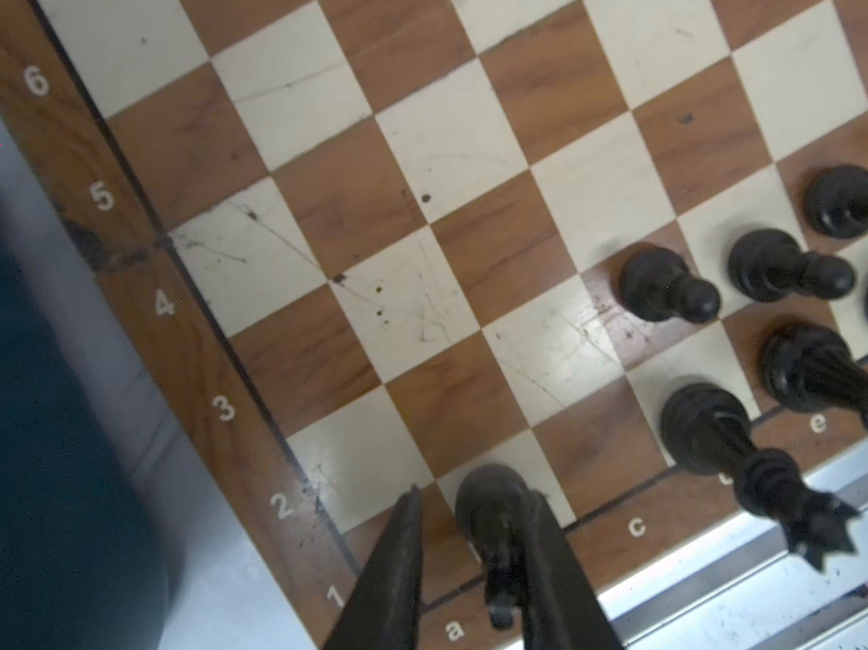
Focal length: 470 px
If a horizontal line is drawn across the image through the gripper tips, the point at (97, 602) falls below it.
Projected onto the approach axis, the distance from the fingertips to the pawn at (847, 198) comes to 3.3 centimeters.
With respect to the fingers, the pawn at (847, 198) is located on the right.
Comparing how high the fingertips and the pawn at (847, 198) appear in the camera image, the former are lower.
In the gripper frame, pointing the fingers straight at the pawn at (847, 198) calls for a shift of 8.3 centimeters to the right and 5.3 centimeters up.
